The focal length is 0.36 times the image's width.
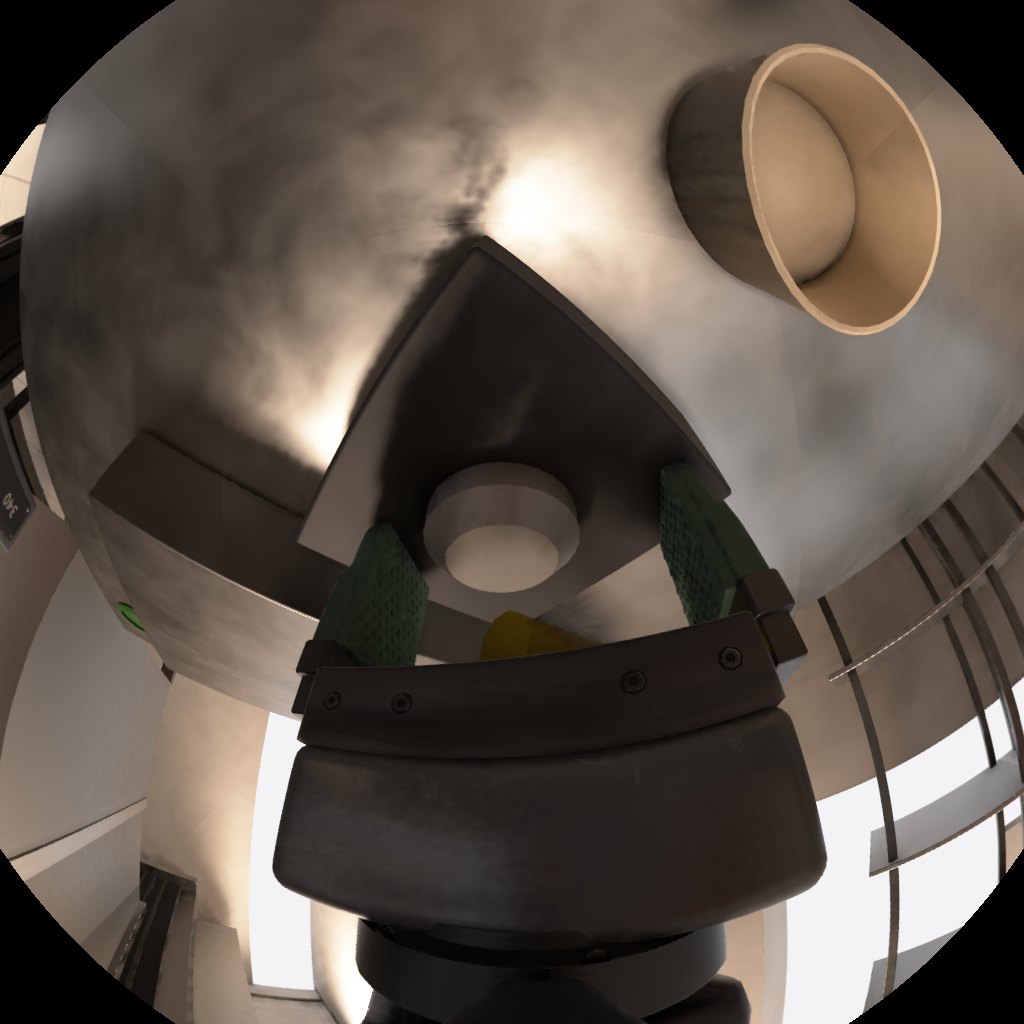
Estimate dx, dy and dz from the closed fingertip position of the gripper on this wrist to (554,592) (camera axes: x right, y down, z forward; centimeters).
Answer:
(1.2, 2.8, 3.3)

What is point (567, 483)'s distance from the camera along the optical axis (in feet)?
0.383

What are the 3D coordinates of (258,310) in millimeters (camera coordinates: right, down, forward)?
(-107, -85, 113)

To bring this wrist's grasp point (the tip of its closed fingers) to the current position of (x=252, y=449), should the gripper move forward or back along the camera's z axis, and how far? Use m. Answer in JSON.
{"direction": "forward", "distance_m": 0.034}

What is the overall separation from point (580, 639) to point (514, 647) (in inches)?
0.92

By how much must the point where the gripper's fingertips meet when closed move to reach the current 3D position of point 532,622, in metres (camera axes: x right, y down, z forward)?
(-0.001, 0.021, -0.036)

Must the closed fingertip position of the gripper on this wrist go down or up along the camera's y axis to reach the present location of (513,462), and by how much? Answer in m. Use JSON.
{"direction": "up", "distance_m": 0.023}

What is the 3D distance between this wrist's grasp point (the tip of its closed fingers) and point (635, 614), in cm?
21.3

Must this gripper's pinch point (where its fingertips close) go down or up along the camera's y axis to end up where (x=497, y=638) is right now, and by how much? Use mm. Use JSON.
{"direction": "down", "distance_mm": 27}

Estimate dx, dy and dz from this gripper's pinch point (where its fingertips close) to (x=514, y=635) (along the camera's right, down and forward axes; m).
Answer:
(-0.006, 0.024, -0.036)

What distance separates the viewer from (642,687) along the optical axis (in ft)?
0.178

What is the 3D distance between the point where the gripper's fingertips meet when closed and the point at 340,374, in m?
0.106

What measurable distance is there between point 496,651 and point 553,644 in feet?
0.053

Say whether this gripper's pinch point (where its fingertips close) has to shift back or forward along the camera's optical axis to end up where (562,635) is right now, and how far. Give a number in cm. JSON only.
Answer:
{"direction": "back", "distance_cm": 3.1}

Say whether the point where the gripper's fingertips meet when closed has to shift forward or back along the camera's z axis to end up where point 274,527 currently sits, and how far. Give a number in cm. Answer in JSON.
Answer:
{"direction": "forward", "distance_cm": 5.4}

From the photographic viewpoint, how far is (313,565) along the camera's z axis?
0.191m

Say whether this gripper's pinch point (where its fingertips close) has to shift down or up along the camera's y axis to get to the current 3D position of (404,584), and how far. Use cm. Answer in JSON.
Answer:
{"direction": "down", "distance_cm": 1.8}

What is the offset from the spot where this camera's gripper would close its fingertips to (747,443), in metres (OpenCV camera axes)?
(0.122, -0.046, 0.040)

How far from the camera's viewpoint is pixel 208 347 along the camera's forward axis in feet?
0.393
